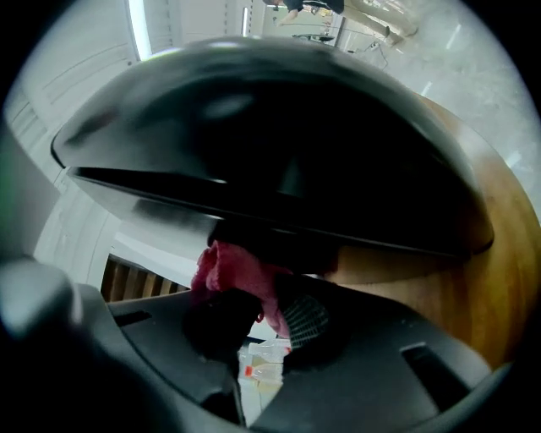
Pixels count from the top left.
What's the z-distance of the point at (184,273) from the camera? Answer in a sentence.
The distance between the lens and the point at (184,273) is 919 mm.
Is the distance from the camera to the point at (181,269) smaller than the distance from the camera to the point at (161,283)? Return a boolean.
true
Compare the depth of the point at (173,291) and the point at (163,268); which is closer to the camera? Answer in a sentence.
Of the point at (163,268) and the point at (173,291), the one nearer the lens is the point at (163,268).
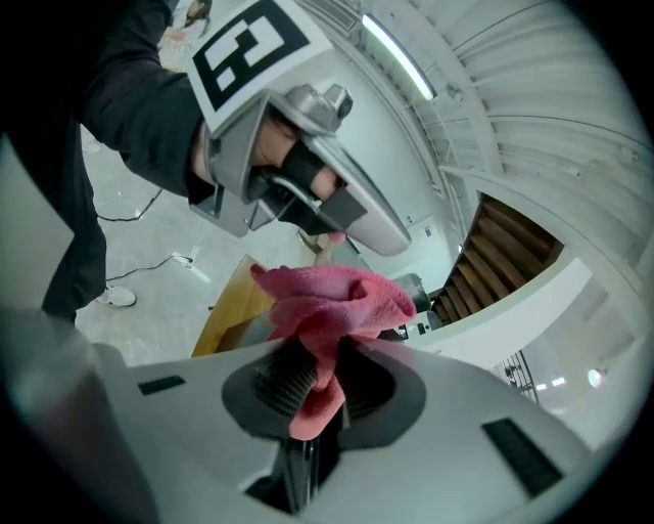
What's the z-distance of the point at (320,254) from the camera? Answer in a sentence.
The distance between the lens and the point at (320,254) is 2688 mm.
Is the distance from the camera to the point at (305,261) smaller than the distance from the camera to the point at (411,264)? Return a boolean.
true
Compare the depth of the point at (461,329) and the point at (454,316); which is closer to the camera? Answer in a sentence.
Of the point at (454,316) and the point at (461,329), the one nearer the lens is the point at (461,329).
